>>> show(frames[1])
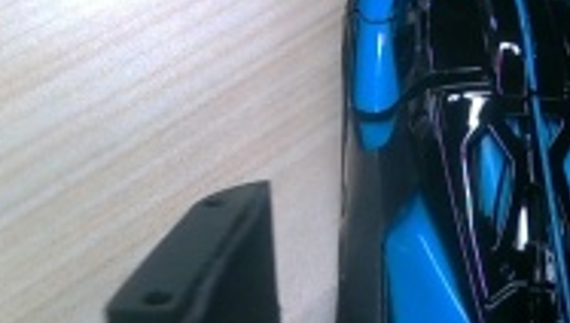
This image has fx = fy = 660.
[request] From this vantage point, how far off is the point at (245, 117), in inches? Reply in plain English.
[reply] The camera is 6.1 inches from the point at (245, 117).
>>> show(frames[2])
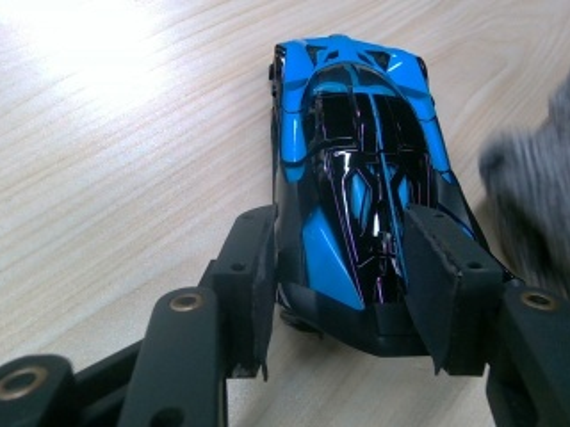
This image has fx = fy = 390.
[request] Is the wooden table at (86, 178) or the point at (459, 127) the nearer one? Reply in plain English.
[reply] The wooden table at (86, 178) is nearer.
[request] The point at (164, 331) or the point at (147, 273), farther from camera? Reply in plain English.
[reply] The point at (147, 273) is further.
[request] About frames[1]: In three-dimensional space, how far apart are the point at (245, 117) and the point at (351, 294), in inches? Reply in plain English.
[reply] My estimate is 2.6 inches.
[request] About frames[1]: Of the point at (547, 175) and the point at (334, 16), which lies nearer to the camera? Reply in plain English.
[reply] Going with the point at (547, 175).
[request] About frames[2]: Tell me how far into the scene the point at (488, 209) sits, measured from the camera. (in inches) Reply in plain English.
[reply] Close to 6.2 inches.
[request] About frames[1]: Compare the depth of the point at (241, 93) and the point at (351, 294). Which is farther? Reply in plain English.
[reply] Probably the point at (241, 93).
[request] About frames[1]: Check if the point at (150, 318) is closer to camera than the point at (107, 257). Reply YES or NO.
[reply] YES.
